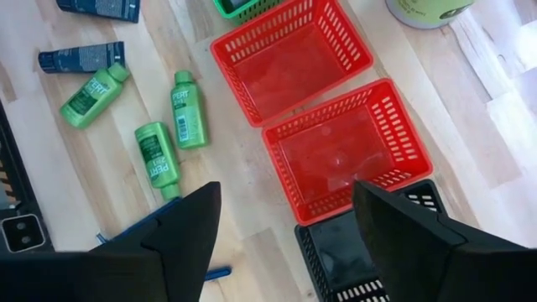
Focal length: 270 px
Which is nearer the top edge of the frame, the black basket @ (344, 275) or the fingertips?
the fingertips
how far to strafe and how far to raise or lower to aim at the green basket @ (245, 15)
1.4 in to the left and 3.6 in up
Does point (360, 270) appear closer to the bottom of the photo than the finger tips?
yes
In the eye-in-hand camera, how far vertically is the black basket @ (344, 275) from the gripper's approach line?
7.9 in down
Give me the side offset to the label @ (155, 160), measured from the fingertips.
5.8 in to the left
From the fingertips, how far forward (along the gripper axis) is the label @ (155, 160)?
8.4 in
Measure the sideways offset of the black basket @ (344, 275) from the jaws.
3.3 in to the right
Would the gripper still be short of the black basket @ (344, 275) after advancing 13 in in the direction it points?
no
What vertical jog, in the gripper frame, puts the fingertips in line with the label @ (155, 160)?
2.9 in down
